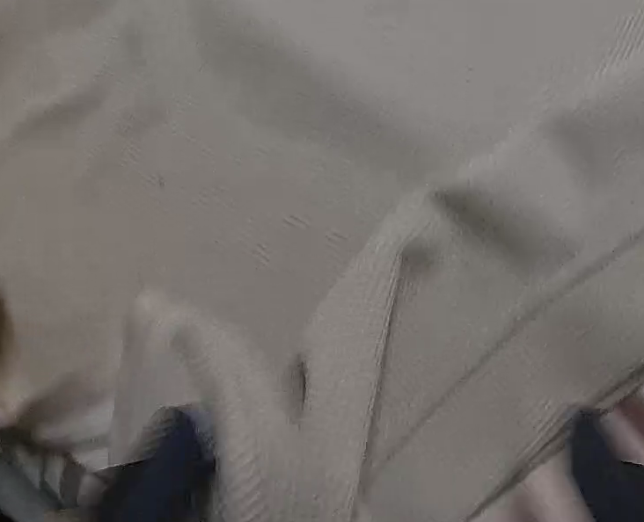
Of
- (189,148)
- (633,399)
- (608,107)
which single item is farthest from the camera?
(189,148)

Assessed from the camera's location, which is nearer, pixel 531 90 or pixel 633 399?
pixel 633 399

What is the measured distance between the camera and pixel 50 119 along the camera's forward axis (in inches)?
9.48

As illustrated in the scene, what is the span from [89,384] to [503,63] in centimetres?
20.7

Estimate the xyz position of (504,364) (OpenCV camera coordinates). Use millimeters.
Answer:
(58, 33, 164)

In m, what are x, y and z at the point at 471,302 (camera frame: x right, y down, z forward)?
(0.048, 0.014, 0.172)

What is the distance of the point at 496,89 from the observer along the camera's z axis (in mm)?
193

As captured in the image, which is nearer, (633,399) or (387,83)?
(633,399)

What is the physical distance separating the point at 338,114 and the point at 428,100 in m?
0.035

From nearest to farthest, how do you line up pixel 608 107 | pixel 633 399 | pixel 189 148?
1. pixel 633 399
2. pixel 608 107
3. pixel 189 148

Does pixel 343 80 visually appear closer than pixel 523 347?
No

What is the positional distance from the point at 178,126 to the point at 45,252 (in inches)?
3.23

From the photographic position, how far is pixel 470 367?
166mm

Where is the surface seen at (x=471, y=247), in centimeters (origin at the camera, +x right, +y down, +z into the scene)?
(5.0, -0.5, 17.7)

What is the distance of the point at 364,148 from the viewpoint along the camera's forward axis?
0.648 ft

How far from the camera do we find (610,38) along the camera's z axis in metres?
0.189

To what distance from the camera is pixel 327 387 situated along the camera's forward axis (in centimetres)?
17.1

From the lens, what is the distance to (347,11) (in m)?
0.216

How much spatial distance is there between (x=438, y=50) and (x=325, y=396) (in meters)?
0.139

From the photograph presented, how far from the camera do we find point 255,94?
0.702ft

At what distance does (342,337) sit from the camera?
7.01 inches

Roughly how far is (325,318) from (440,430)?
5.3 cm

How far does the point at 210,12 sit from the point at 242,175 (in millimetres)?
89
